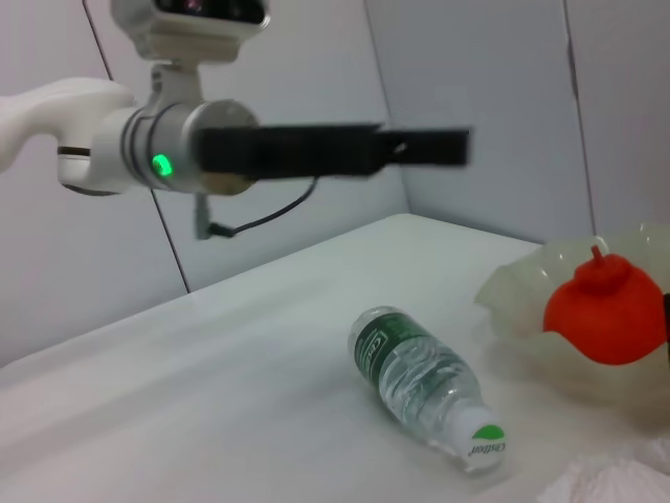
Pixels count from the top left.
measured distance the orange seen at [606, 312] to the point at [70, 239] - 653 millimetres
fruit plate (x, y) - [523, 304]
